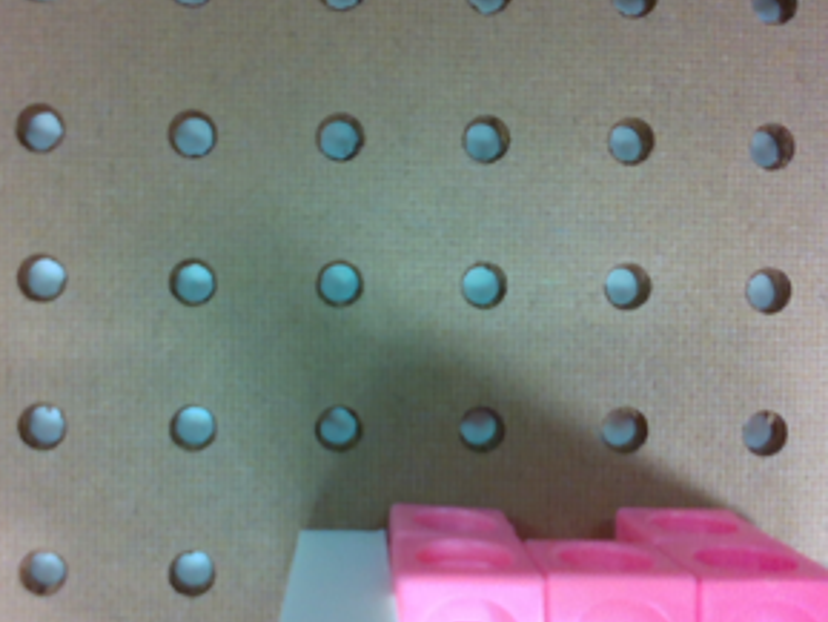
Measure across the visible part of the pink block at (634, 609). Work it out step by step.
Actual size ≈ 2.0 cm
Edges: (548, 609), (694, 609)
Size in the image = 694 - 548 = 146 px
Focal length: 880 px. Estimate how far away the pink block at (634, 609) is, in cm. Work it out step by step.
Distance = focal length × actual size / size in the image = 880 × 2.0 / 146 = 12.1 cm
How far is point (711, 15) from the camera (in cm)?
15.5
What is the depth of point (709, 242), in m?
0.156
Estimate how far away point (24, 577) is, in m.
0.154
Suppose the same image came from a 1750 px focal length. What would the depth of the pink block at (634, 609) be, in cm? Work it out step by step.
Distance = focal length × actual size / size in the image = 1750 × 2.0 / 146 = 24.0 cm
